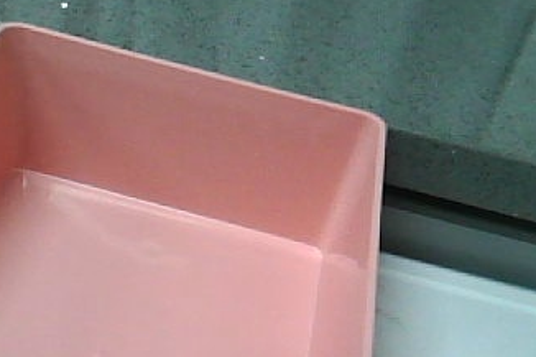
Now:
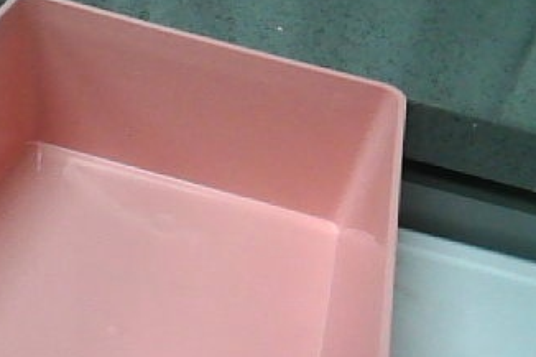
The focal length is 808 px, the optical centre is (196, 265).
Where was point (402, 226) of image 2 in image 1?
[383, 250]
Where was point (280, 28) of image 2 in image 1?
[262, 57]
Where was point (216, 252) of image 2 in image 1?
[201, 278]
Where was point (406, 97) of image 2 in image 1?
[387, 125]
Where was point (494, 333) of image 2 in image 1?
[476, 356]
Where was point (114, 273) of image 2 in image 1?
[99, 301]
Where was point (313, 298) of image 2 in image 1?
[297, 323]
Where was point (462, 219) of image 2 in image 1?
[444, 244]
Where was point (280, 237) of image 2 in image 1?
[264, 263]
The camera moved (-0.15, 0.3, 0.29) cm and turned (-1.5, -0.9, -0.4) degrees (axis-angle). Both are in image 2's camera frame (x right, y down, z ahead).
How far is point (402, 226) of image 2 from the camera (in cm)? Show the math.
Same point in image 1: (383, 250)
Lens distortion: small
With the camera's turn undone = (383, 250) rotated by (1.5, 0.9, 0.4) degrees = (397, 230)
Shift in x = 397 - 402 = -5 px, too small to triangulate
Estimated depth: about 56.0 cm
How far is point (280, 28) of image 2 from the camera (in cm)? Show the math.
Same point in image 1: (262, 57)
Lens distortion: small
With the camera's turn undone = (262, 57) rotated by (1.5, 0.9, 0.4) degrees = (277, 34)
Shift in y = 34 - 28 = 6 px, too small to triangulate
Estimated depth: about 53.7 cm
